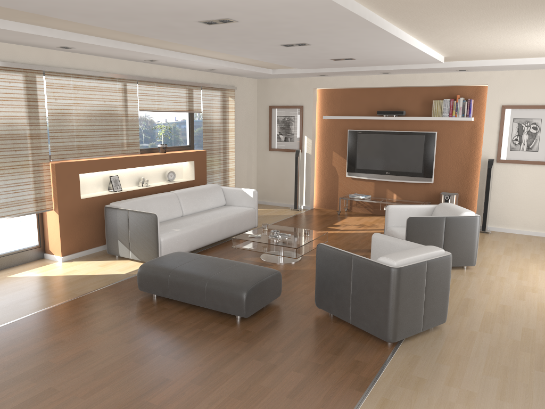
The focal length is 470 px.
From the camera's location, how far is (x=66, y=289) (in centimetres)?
484

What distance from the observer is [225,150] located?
341 inches

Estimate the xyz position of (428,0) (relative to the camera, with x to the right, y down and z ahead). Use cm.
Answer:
(110, -144, 333)

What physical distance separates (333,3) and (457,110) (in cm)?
529

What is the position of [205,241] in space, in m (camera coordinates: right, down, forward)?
(-0.89, 0.49, 6.27)

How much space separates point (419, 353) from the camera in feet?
11.9

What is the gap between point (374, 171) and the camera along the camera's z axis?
8.65 m

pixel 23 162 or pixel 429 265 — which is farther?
pixel 23 162

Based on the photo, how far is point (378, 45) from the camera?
191 inches

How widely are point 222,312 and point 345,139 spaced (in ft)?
17.8

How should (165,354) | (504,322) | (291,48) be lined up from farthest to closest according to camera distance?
(291,48) > (504,322) > (165,354)

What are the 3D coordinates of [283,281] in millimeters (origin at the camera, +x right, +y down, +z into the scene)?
(125, 847, 5160)

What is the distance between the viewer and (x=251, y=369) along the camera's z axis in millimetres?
3358

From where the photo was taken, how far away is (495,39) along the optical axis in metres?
4.93

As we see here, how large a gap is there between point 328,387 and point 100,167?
14.2 ft

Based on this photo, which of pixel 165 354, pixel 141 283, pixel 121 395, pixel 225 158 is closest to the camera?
pixel 121 395

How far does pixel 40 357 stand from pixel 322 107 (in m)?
6.86

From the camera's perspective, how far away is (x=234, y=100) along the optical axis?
8.76 meters

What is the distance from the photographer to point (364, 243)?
681cm

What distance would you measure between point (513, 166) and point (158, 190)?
18.0 feet

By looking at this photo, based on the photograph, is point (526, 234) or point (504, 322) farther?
point (526, 234)

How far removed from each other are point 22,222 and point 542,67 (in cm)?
730

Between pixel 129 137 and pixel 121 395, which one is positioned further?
pixel 129 137
